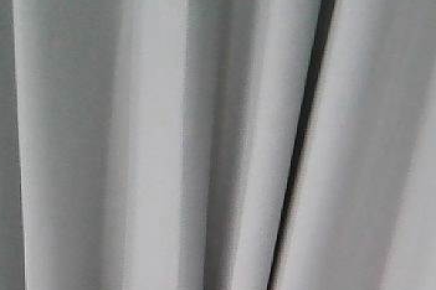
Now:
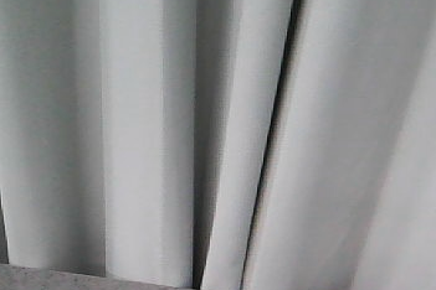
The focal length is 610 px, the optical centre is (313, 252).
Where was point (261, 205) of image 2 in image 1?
out of view
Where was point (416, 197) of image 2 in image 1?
out of view
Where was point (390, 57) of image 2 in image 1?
[367, 220]
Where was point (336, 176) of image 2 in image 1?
out of view
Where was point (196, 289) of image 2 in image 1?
out of view
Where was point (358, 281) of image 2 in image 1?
out of view
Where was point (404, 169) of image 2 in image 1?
out of view
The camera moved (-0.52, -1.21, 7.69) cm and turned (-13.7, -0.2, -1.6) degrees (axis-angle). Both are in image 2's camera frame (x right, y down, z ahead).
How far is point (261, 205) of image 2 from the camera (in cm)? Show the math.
In image 1: out of view, so can't triangulate
Depth ≈ 58.8 cm
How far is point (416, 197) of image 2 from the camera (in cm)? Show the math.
In image 1: out of view, so can't triangulate
Depth ≈ 60.1 cm
